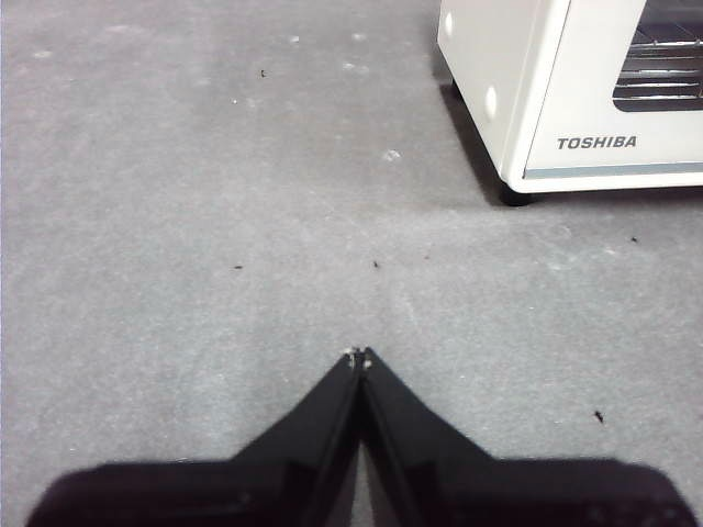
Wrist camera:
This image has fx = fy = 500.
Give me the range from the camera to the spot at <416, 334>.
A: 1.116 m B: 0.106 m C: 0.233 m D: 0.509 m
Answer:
C
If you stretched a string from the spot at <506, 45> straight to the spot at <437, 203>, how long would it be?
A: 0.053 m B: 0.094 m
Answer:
B
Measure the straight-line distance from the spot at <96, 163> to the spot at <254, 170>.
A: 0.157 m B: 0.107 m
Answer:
B
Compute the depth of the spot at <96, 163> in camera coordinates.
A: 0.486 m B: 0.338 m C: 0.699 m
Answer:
B
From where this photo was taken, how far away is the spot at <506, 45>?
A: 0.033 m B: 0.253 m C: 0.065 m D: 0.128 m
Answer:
B
